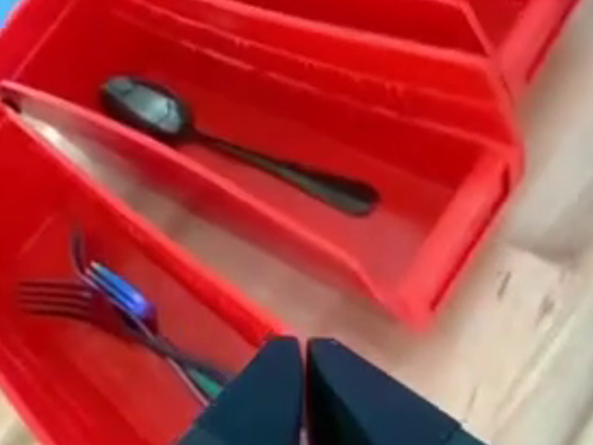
Would you say the spot at (533, 426) or the spot at (161, 185) is farther from the camera?
Measured from the camera, the farther of the spot at (533, 426) and the spot at (161, 185) is the spot at (161, 185).
Would you say the spot at (174, 189) or the spot at (385, 18) is farther from the camera?
Measured from the camera, the farther of the spot at (174, 189) and the spot at (385, 18) is the spot at (174, 189).
Would you say the spot at (407, 53) or the spot at (233, 53) is farther from the camera?
Measured from the camera, the farther of the spot at (407, 53) and the spot at (233, 53) is the spot at (233, 53).
Say the depth of the spot at (550, 274).
The camera's distance to the spot at (550, 274) comes out to 364 mm.
How far off is the spot at (233, 53) from the spot at (533, 426)?
The distance separating the spot at (533, 426) and the spot at (233, 53) is roughly 256 mm.
